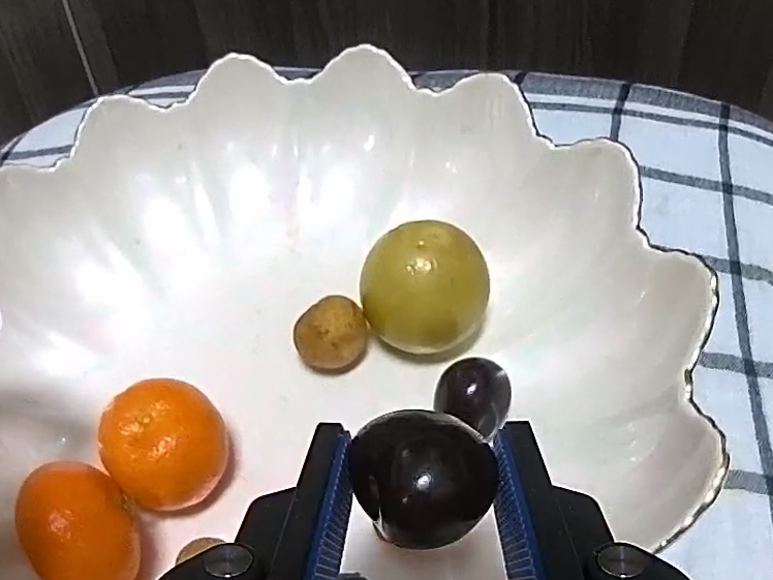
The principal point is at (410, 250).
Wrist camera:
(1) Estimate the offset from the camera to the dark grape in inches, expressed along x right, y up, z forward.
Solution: (0.6, -1.5, 7.9)
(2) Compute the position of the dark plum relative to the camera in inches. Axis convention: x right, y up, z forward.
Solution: (0.0, -1.4, 4.0)
